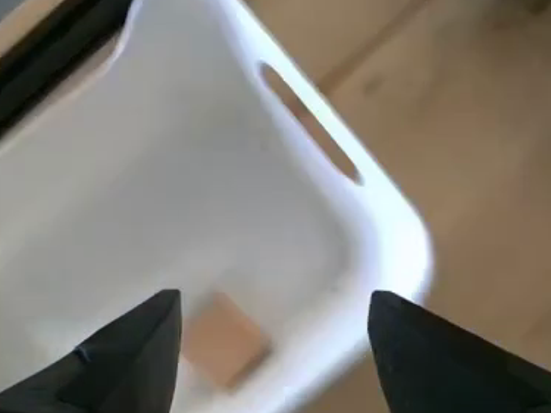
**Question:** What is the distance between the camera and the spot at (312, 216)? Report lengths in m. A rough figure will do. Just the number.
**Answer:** 0.23

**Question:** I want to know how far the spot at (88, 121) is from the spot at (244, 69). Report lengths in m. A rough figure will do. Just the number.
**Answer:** 0.07

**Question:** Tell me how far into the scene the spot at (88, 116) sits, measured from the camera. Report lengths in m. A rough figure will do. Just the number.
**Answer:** 0.20

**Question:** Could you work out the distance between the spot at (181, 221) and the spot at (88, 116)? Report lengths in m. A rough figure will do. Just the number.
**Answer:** 0.06

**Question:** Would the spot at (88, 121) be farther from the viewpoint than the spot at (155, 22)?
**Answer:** yes

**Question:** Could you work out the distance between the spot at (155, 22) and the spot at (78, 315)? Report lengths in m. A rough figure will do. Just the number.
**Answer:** 0.14

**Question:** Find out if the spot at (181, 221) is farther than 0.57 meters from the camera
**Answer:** no

